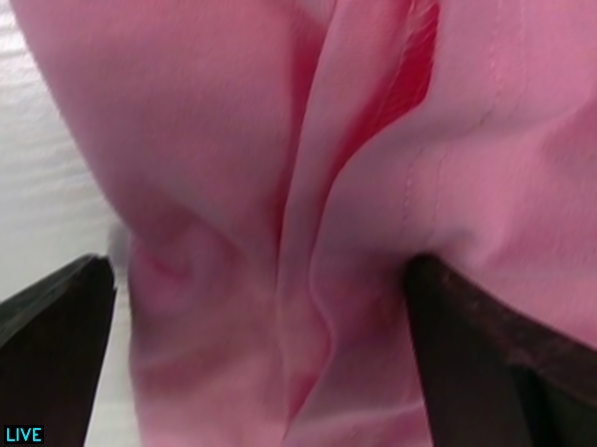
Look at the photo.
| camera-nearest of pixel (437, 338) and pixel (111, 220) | pixel (437, 338) |
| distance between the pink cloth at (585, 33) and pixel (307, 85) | 0.053 m |
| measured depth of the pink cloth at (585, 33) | 0.123 m |
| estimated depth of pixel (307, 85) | 0.131 m |
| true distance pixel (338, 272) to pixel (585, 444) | 0.082 m |
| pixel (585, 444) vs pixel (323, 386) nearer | pixel (585, 444) |
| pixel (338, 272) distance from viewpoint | 0.144 m |
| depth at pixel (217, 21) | 0.125 m |
